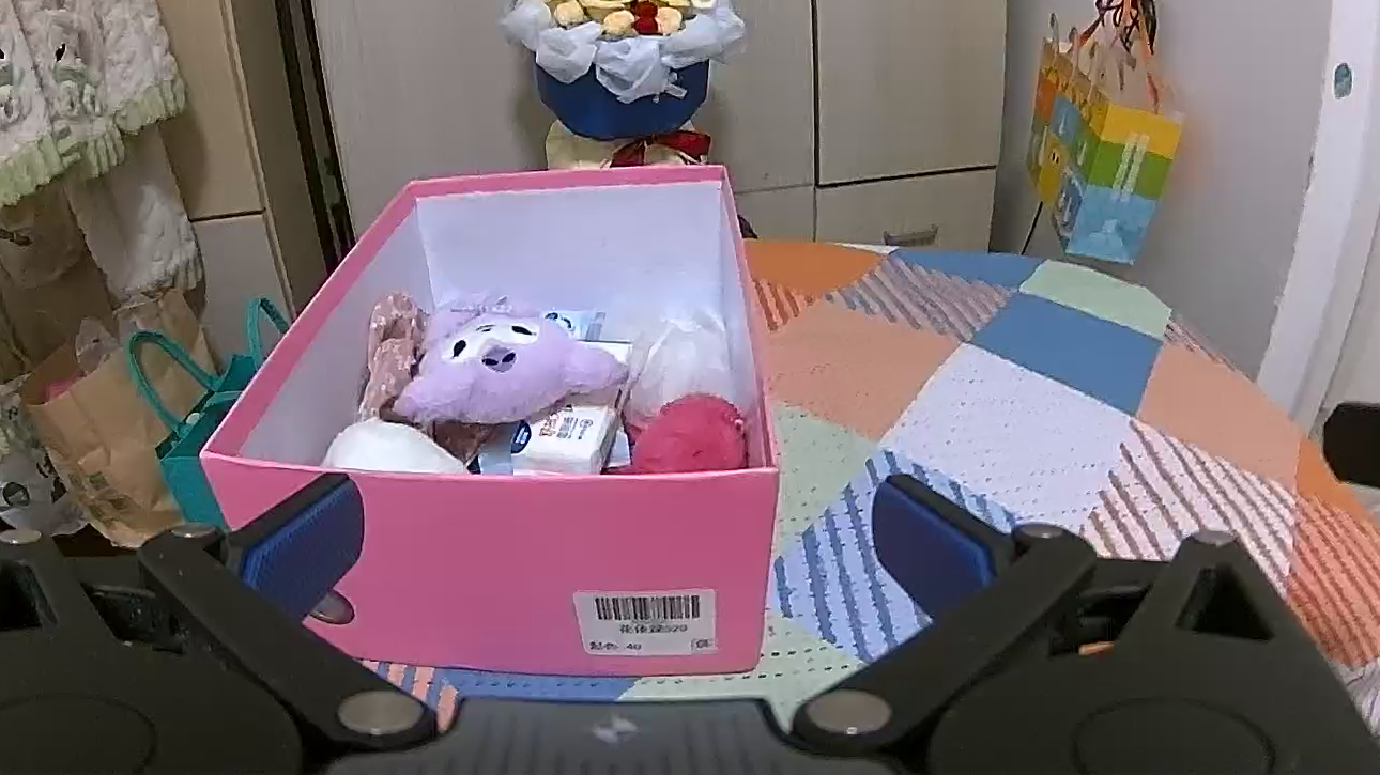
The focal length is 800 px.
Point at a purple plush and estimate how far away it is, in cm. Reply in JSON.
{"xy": [502, 366], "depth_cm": 36.7}
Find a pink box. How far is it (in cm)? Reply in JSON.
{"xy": [472, 573], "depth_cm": 26.4}
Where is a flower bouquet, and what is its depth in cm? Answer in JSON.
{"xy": [621, 33], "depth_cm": 80.5}
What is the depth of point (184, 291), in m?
1.193
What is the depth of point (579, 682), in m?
0.290
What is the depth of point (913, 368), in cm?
46.5
